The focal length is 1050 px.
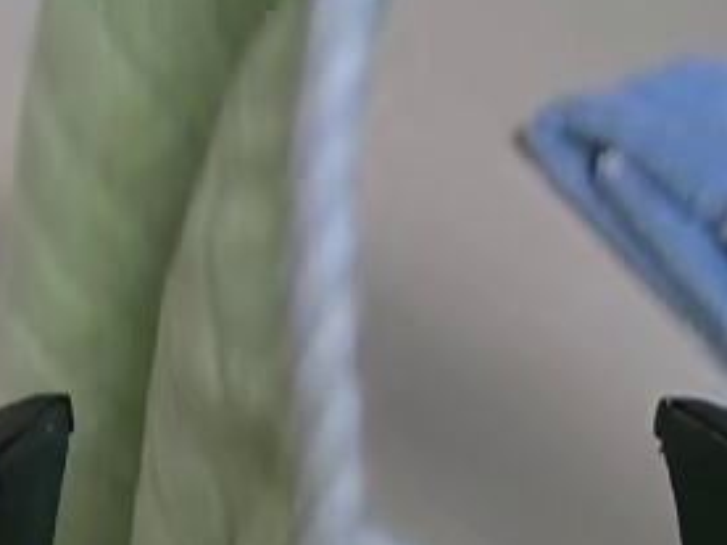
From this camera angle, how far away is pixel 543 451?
0.383 metres

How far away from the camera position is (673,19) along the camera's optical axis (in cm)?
67.1

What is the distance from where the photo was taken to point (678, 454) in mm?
118

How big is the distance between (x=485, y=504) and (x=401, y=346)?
7.0cm

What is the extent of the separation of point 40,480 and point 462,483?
26.7 centimetres

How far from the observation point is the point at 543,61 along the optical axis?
583 millimetres

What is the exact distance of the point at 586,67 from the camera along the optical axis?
593 millimetres

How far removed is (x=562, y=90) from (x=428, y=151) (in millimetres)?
115

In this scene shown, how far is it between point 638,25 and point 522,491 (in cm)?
37.9

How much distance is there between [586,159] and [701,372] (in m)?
0.106

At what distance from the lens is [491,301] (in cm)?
43.0

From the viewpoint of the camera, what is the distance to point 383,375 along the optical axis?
0.382 metres

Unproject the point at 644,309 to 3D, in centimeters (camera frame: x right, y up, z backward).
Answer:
(11.9, -1.7, -45.9)

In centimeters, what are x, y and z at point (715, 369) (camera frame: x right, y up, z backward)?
(14.1, -4.0, -43.4)

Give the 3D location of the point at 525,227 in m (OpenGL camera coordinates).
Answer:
(0.071, 0.019, -0.473)

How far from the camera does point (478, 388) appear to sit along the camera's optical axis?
0.394 metres

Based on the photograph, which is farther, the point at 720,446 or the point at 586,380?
the point at 586,380

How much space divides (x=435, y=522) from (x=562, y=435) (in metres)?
0.072

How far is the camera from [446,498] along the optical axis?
352 mm
